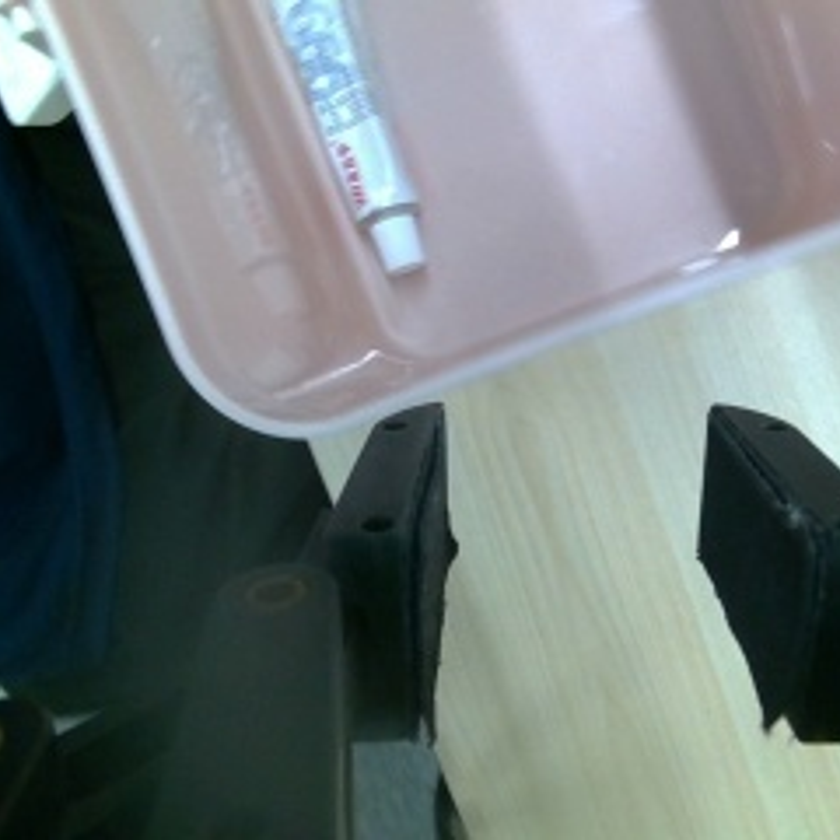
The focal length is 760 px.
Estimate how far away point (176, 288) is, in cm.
14.1
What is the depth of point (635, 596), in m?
0.267
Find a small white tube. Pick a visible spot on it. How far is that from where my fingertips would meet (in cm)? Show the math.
Where the fingertips would meet: pixel (569, 478), depth ~ 11.2 cm
Small white tube: pixel (348, 120), depth ~ 23.8 cm
Ahead = object depth - fingertip depth = 23.8 - 11.2 = 12.6 cm
Right of the fingertips ~ -5.9 cm
Down from the fingertips ~ -10.3 cm
Straight-line distance = sqrt(ahead**2 + right**2 + down**2) = sqrt(12.6**2 + (-5.9)**2 + (-10.3)**2) = 17.3 cm
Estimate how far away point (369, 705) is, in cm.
7.9
